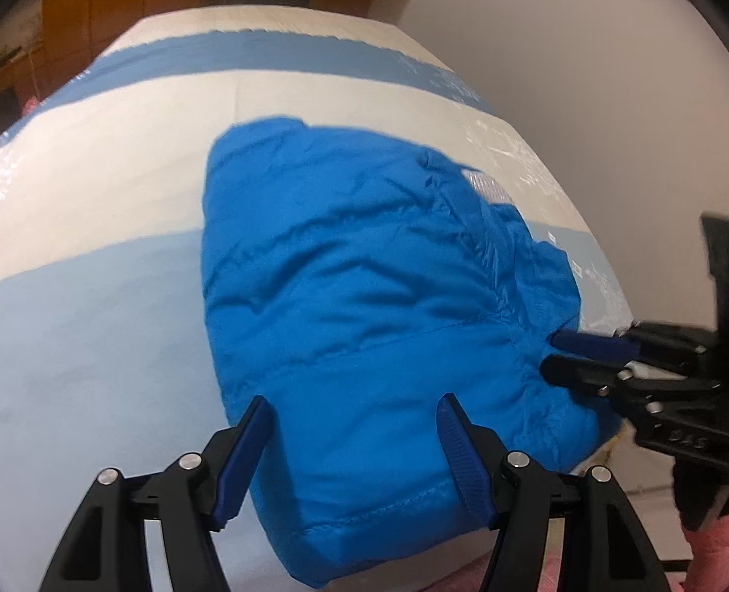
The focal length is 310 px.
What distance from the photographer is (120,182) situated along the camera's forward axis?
0.725 ft

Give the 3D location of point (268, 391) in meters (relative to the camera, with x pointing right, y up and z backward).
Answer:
(-0.037, -0.036, -0.110)

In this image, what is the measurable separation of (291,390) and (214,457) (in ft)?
0.141

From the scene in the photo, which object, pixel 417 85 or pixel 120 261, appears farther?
pixel 417 85

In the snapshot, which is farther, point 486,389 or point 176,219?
point 176,219

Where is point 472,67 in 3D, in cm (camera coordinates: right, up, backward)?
(35.3, 75.9, -75.8)

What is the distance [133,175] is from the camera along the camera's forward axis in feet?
0.752

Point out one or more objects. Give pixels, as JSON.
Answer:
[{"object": "bed", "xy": [105, 189]}]

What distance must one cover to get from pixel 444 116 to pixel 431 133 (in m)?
0.105

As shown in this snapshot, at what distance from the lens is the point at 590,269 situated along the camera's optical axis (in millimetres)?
437

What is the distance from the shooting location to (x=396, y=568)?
0.513 feet

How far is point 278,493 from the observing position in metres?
0.093

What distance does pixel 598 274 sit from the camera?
447 millimetres

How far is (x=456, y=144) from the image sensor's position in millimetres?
438

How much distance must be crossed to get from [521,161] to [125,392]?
0.694m

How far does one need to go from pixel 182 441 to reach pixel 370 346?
0.481 feet

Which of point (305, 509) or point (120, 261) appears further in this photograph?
point (120, 261)

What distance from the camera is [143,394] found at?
0.160m
